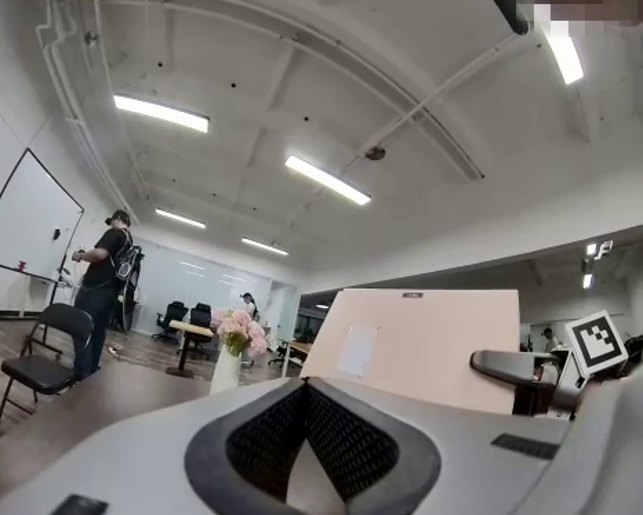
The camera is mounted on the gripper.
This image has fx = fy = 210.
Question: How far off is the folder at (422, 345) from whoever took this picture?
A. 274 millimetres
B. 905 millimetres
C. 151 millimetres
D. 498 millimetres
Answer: A. 274 millimetres

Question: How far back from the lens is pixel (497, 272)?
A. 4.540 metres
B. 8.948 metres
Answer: A. 4.540 metres

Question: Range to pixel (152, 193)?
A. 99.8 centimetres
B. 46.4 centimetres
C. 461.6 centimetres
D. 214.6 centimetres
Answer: C. 461.6 centimetres

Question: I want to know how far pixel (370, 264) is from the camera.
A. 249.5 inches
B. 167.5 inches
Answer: B. 167.5 inches

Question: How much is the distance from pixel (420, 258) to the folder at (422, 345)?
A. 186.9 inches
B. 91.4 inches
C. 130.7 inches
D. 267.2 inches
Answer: C. 130.7 inches

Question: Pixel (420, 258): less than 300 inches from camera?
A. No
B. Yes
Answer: B. Yes

